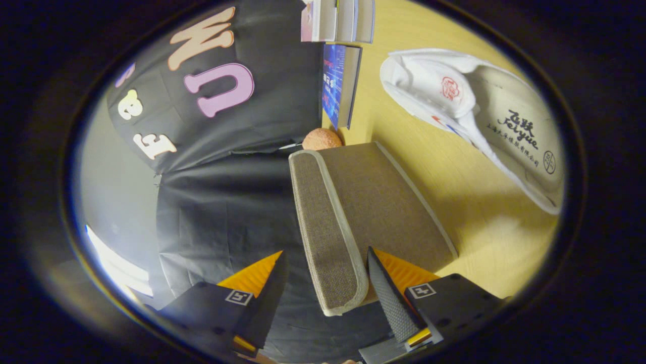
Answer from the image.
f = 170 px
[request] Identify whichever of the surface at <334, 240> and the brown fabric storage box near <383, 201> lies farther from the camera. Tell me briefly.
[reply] The brown fabric storage box near <383, 201> is more distant.
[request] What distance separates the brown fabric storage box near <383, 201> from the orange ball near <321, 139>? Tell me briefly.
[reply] roughly 376 mm
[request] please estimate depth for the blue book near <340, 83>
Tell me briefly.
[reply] Depth: 301 mm.
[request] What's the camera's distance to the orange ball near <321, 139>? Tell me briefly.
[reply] Its depth is about 508 mm.
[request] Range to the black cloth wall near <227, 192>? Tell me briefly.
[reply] Maybe 803 mm.
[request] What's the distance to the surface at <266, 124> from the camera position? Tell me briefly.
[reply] Looks like 802 mm.
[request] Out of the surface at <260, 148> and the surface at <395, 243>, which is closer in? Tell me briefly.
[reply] Closer: the surface at <395, 243>
